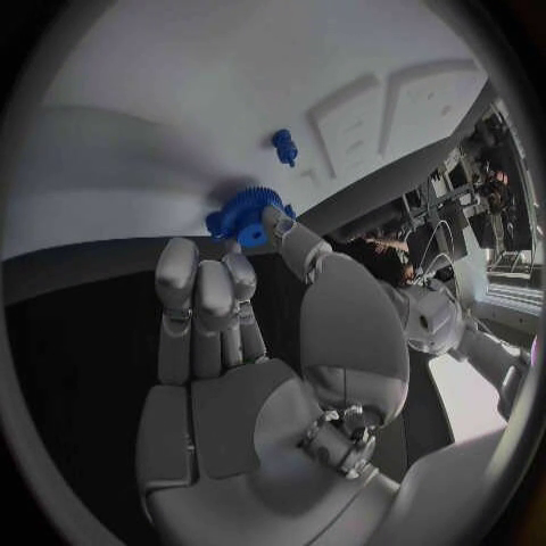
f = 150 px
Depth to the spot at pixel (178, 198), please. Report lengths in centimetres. The depth is 10.5 cm.
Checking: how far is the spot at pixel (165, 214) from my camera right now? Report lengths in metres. 0.113 m, roughly.
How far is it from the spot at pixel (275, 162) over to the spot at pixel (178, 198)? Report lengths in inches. 3.3 in
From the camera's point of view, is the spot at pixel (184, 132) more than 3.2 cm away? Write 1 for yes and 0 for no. 1
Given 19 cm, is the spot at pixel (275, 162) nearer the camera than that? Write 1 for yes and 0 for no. 1
